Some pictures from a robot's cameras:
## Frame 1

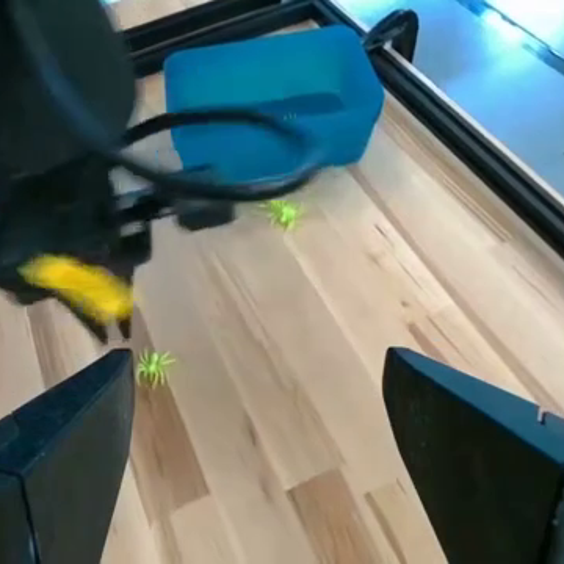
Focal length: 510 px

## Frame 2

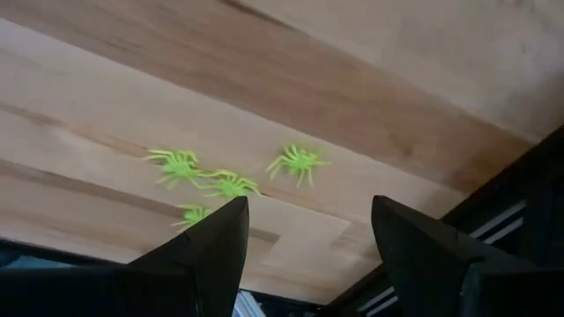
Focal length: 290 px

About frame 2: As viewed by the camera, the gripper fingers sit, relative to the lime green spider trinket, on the right.
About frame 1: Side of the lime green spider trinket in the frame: left.
